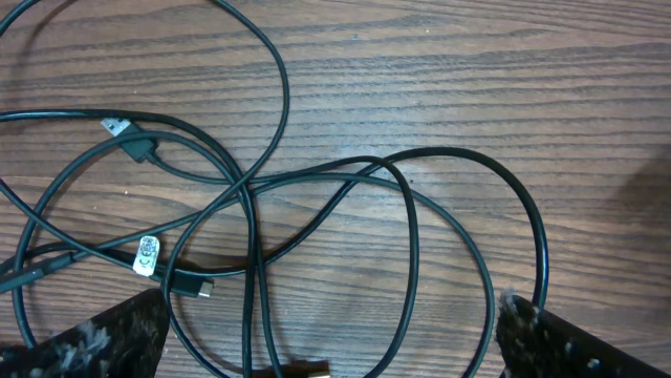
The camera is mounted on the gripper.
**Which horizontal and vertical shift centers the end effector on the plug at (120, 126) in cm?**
12 cm to the left; 2 cm up.

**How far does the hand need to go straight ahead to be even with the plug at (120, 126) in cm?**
12 cm.

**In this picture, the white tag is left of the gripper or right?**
Left.

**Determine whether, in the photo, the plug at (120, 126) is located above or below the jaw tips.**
Above.

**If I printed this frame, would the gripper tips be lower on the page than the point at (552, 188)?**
Yes.

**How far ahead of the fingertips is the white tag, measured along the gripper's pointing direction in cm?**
8 cm.

